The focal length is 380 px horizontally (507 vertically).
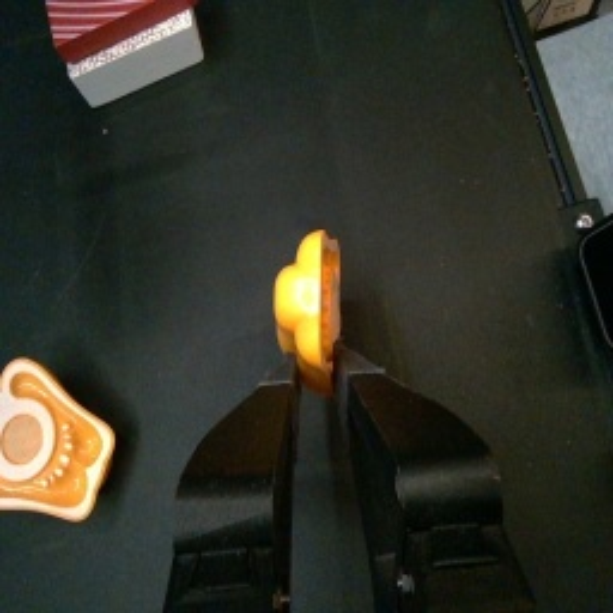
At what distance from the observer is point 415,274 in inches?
7.58

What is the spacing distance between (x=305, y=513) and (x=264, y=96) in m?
0.170

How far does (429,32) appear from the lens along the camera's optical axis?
21.8 centimetres

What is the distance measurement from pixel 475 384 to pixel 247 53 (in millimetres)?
188

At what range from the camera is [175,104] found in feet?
0.717

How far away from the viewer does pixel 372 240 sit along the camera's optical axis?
19.7cm

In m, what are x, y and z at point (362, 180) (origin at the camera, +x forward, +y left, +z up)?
(0.203, -0.030, 0.052)

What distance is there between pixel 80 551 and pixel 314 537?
4.41 inches

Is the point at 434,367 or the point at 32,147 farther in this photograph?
the point at 32,147

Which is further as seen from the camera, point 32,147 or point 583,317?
point 32,147

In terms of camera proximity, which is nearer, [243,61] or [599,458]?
[599,458]

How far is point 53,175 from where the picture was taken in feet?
0.705

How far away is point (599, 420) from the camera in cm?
17.5

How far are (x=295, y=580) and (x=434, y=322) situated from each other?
11.3cm

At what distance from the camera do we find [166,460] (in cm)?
18.2

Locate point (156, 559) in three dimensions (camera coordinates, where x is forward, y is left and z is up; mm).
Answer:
(175, 71, -88)

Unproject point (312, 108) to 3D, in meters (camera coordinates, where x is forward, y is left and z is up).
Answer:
(0.213, -0.003, 0.086)

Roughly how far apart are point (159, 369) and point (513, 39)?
0.241m

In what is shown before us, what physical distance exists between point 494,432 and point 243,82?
0.196 meters

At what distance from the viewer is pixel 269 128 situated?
212 millimetres

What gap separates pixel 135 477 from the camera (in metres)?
0.181
